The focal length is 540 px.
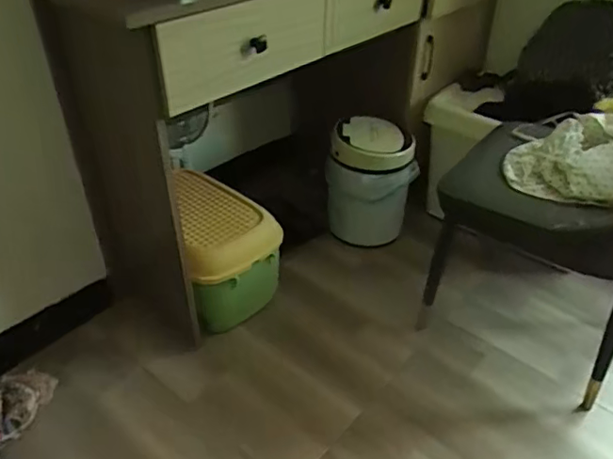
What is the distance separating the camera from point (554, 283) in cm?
144.8

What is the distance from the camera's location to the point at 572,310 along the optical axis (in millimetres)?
1385

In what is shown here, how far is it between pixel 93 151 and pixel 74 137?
0.06 m

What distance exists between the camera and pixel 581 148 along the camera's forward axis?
108.7cm

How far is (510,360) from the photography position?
49.46 inches

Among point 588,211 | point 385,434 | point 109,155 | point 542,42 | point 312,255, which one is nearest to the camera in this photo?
point 588,211

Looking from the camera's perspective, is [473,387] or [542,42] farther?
[542,42]

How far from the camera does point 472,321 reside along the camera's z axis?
4.626ft

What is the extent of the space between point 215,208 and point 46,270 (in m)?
0.40

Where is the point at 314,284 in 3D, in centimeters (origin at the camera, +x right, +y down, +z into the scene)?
(2.2, 15.4, 152.0)

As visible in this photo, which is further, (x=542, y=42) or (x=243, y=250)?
(x=542, y=42)

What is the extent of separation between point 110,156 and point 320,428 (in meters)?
0.79

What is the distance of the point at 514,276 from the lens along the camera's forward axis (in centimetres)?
149.2

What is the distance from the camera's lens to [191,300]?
1.31 m

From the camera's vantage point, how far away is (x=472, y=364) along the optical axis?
124.6 centimetres

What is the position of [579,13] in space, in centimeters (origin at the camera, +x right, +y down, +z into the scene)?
(67.7, -53.6, 131.7)

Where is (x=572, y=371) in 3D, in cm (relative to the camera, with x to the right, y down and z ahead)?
(62.3, 33.4, 124.3)

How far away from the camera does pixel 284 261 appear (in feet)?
5.12

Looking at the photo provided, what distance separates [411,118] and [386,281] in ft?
1.54

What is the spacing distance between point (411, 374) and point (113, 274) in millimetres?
772

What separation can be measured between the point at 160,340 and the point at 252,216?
0.38 meters

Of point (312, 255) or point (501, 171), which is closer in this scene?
point (501, 171)

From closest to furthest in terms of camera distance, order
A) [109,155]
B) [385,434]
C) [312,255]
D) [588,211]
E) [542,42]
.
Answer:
[588,211]
[385,434]
[109,155]
[542,42]
[312,255]
